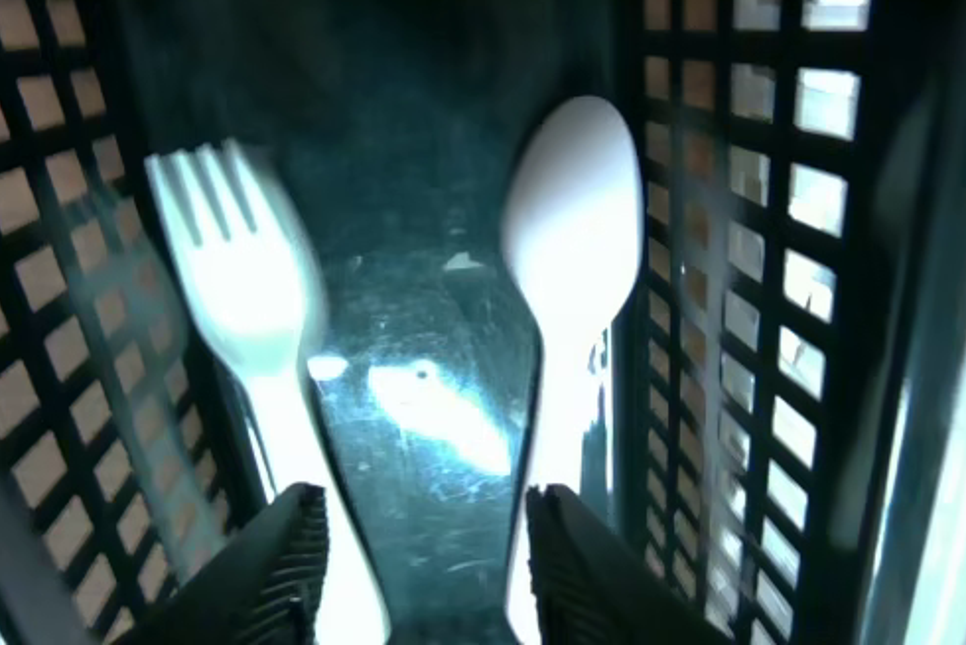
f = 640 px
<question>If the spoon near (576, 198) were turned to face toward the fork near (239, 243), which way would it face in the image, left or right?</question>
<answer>left</answer>
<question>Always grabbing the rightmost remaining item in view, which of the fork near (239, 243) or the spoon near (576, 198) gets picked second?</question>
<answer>the fork</answer>
